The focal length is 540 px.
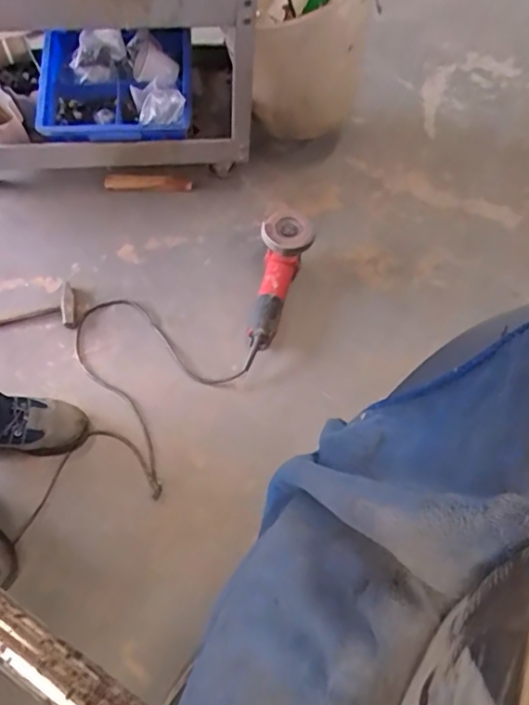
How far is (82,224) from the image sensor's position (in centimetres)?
125.7

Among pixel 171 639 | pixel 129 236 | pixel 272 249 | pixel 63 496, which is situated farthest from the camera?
pixel 129 236

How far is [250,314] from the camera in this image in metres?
1.083

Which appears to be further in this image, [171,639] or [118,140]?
[118,140]

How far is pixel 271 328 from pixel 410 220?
1.501 ft

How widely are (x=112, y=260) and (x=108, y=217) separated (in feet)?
0.469

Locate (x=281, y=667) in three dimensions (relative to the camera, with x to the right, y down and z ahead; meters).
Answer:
(0.008, 0.142, 0.242)

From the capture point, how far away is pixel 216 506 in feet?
3.088

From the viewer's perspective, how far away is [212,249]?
47.31 inches

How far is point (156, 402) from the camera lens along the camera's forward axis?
102.1cm

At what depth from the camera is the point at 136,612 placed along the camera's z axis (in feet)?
2.809

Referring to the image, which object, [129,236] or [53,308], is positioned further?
[129,236]

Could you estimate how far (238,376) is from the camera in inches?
41.04

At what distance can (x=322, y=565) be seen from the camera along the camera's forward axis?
0.269m

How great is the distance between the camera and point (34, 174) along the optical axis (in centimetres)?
130.7

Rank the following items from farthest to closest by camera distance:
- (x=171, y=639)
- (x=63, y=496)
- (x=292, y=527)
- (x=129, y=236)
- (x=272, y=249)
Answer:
(x=129, y=236), (x=272, y=249), (x=63, y=496), (x=171, y=639), (x=292, y=527)

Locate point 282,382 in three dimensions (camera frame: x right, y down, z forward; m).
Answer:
(0.035, 0.059, 1.052)

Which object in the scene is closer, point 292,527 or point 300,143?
point 292,527

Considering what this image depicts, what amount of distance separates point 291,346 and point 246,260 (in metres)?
0.213

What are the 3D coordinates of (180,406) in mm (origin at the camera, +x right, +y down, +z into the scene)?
(-159, 103, 1018)

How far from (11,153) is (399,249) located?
0.881 metres

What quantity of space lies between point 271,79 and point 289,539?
116.0 centimetres

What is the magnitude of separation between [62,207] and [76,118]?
0.667 feet
